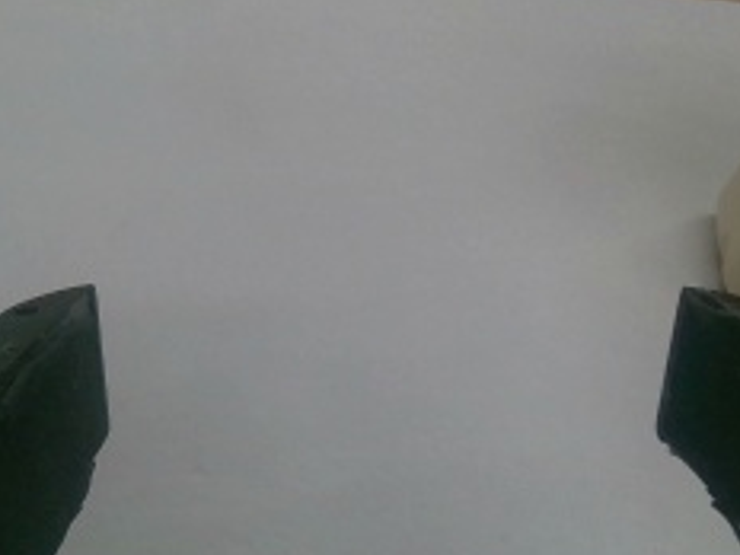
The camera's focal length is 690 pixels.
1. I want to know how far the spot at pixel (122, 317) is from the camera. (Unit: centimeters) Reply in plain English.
Close to 18cm.
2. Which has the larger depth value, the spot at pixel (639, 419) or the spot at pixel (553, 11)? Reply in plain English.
My answer is the spot at pixel (553, 11).
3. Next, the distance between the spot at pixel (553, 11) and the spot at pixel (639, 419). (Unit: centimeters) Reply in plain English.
Around 28cm.
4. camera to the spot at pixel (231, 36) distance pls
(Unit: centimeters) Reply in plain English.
The depth is 29cm.
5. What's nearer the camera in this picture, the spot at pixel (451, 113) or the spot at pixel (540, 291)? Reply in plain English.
That's the spot at pixel (540, 291).
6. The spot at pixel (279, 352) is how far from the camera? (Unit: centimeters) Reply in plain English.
It's about 18cm away.
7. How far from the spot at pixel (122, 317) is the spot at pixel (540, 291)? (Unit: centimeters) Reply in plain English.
The distance is about 13cm.
